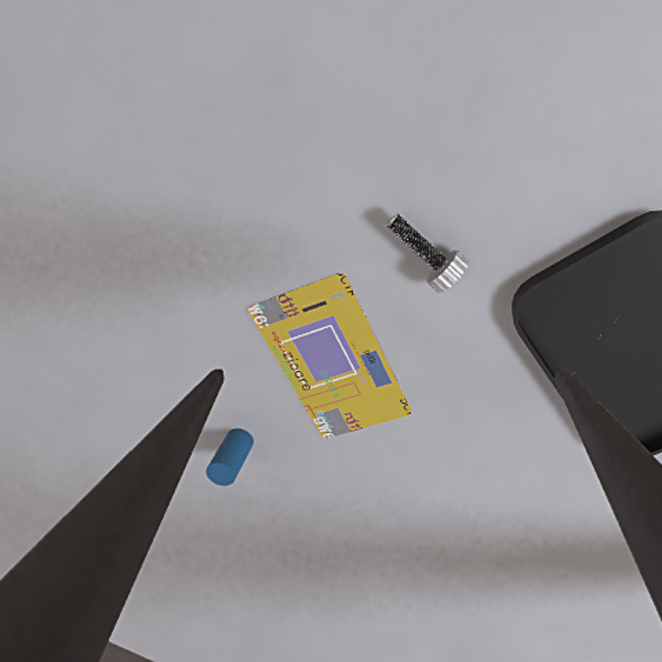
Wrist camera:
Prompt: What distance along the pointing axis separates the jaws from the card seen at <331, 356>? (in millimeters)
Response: Close to 106 mm.

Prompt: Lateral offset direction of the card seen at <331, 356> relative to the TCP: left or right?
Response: It's left for the card seen at <331, 356>.

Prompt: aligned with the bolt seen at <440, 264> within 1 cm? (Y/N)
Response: N.

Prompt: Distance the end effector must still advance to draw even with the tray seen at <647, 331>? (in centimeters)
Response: It's 9 cm.

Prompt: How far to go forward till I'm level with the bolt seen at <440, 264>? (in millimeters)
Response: About 89 mm along the axis.

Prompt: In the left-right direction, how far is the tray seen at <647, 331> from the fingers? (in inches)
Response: Roughly 5 in right.

